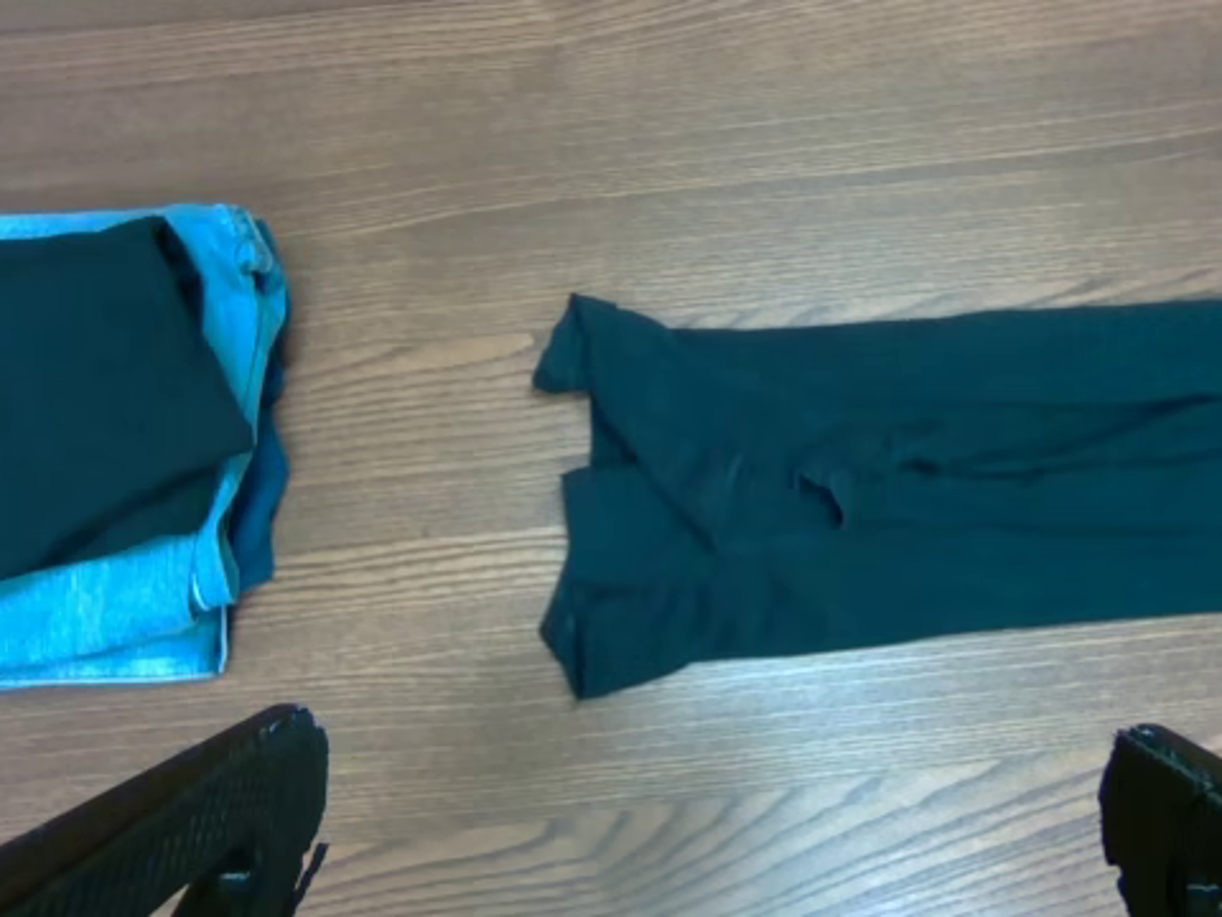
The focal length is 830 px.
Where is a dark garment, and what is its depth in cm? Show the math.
Location: (75, 424)
Edge pixels: (40, 241), (82, 559)
Span in the image = √((82 − 40)² + (559 − 241)²) = 321 px
Real span ≈ 15.2 cm
Distance from the camera = focal length × real span / span in the image = 830 × 15.2 / 321 = 39.3 cm
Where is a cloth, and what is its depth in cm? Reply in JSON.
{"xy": [110, 620], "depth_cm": 40.6}
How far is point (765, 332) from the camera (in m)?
0.521
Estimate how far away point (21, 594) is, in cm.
40.5
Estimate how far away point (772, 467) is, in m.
0.488
